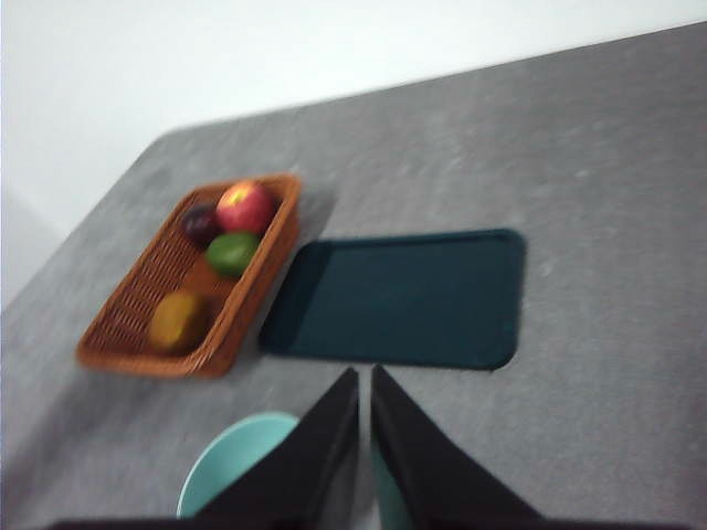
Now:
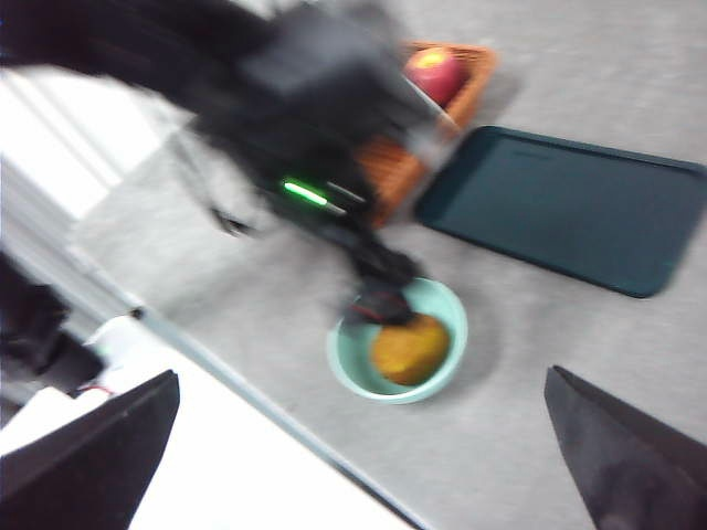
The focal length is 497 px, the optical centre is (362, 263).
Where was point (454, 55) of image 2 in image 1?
[260, 186]
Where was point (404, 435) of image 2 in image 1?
out of view
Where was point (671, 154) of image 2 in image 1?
[477, 226]
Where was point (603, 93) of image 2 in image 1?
[406, 189]
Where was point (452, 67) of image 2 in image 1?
[260, 197]
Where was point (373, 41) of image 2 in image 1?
moved
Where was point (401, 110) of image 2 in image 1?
moved
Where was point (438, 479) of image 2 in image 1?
out of view
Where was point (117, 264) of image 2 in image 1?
out of view
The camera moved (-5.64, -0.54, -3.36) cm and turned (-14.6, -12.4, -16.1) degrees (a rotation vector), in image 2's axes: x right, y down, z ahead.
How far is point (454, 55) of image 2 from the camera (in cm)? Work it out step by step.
Match in image 1: (260, 186)
Lens distortion: small
Without the rotation = (260, 186) rotated by (14.6, 12.4, 16.1) degrees = (410, 39)
Shift in x = 410 - 454 = -44 px
Pixels from centre = 410 - 362 = 48 px
Depth = (focal length · move right - pixels from centre · move ahead) / shift = (497 · (-5.64) - 48 · (-3.36)) / (-44) = (-2803.08 - (-161.28)) / (-44) = -2641.8 / (-44) = 60.0 cm
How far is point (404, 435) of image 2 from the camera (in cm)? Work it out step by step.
Match in image 1: out of view, so can't triangulate
Depth by eye ≈ 43.5 cm
